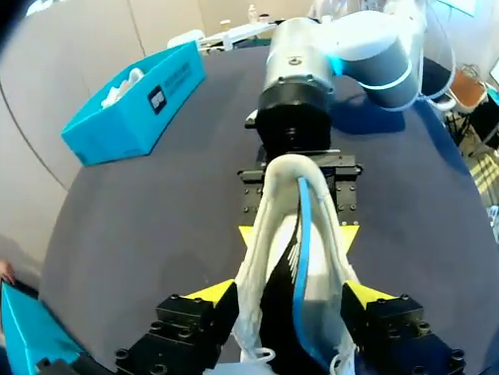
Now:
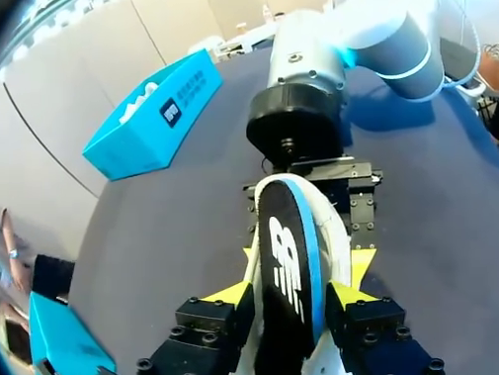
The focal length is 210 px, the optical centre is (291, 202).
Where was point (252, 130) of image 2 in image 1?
[260, 118]
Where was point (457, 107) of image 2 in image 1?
[426, 118]
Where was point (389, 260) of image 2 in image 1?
[369, 241]
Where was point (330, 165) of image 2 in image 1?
[320, 155]
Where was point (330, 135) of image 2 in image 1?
[327, 129]
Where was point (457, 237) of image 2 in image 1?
[425, 226]
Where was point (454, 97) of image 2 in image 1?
[424, 109]
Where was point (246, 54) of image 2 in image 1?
[227, 52]
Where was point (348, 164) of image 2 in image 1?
[335, 155]
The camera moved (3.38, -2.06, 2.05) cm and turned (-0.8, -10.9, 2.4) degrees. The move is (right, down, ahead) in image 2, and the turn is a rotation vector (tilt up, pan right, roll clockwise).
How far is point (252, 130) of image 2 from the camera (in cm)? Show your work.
In image 1: (260, 118)
Lens distortion: too large to triangulate
Estimated depth ~ 14.4 cm
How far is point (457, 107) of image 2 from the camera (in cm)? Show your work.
In image 1: (426, 118)
Lens distortion: too large to triangulate
Estimated depth ~ 28.9 cm
